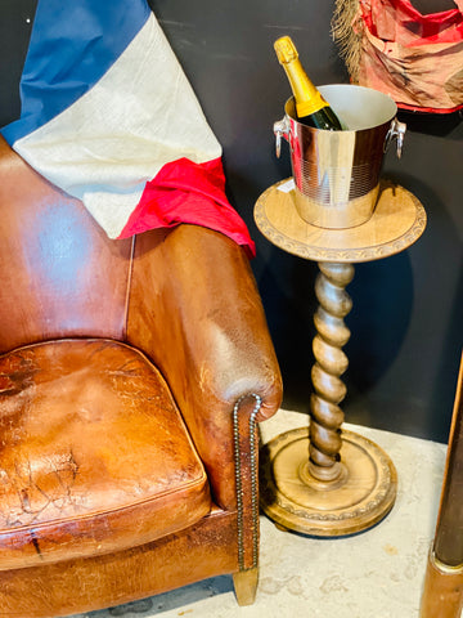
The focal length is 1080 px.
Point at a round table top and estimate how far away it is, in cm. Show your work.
Position in the image: (342, 242)
Edge pixels: (257, 225), (425, 227)
Apparent size = √((425 − 257)² + (227 − 225)²) = 168 px
Physical size ≈ 29.5 cm
Depth = focal length × physical size ÷ apparent size = 1080 × 29.5 ÷ 168 = 189.6 cm
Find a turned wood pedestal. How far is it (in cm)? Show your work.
Position in the image: (327, 451)
Edge pixels: (322, 536), (383, 183)
Apparent size = √((383 − 322)² + (536 − 183)²) = 358 px
Physical size ≈ 72.5 cm
Depth = focal length × physical size ÷ apparent size = 1080 × 72.5 ÷ 358 = 218.7 cm
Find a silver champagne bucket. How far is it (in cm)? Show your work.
Position in the image: (341, 156)
Edge pixels: (317, 224), (364, 88)
Apparent size = √((364 − 317)² + (224 − 88)²) = 144 px
Physical size ≈ 24.8 cm
Depth = focal length × physical size ÷ apparent size = 1080 × 24.8 ÷ 144 = 186.0 cm
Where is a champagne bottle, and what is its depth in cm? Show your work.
Position in the image: (305, 90)
Edge pixels: (278, 39), (331, 130)
Apparent size = √((331 − 278)² + (130 − 39)²) = 105 px
Physical size ≈ 18.3 cm
Depth = focal length × physical size ÷ apparent size = 1080 × 18.3 ÷ 105 = 188.2 cm
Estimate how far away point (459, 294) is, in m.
2.191
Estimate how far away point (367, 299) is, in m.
2.276
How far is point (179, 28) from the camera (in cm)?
211.2
